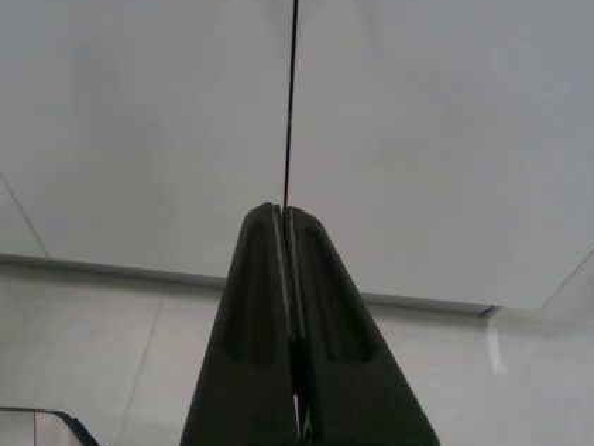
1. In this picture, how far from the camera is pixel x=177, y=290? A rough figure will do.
Around 33in.
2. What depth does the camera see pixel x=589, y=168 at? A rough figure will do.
Around 22in.
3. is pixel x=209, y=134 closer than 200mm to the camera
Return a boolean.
False
